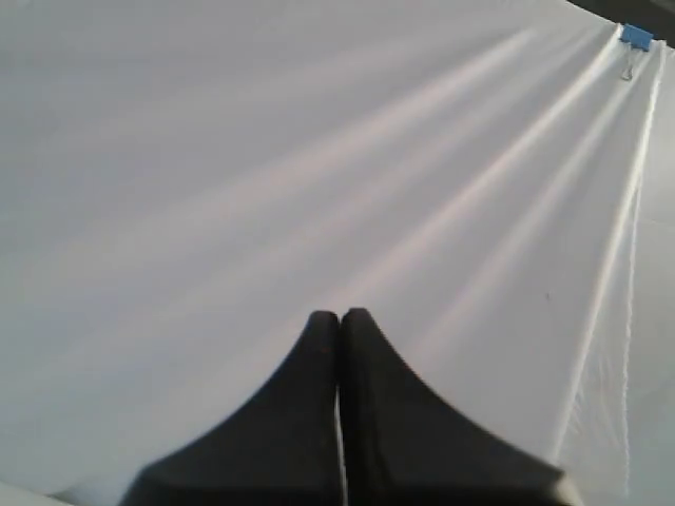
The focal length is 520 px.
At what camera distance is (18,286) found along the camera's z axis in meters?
0.626

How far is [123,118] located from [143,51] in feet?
0.288

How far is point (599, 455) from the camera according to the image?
725 millimetres

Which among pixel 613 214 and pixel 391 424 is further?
pixel 613 214

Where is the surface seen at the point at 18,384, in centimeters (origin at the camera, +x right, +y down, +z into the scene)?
(-37.8, 18.4, 62.5)

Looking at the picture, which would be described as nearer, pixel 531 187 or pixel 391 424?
pixel 391 424

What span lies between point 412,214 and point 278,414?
624mm

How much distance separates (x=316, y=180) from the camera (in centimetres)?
67.4

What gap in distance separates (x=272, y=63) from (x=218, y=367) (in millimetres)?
392

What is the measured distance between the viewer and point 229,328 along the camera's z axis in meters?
0.660

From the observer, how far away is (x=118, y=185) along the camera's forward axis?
0.645 m

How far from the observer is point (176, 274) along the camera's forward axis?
65.2cm

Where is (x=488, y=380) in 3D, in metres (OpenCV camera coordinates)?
(0.206, 0.202, 0.702)

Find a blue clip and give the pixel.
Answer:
(634, 38)

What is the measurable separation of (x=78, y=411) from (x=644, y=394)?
750 mm

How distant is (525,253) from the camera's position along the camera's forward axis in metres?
0.704

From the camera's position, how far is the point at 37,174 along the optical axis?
0.633 metres
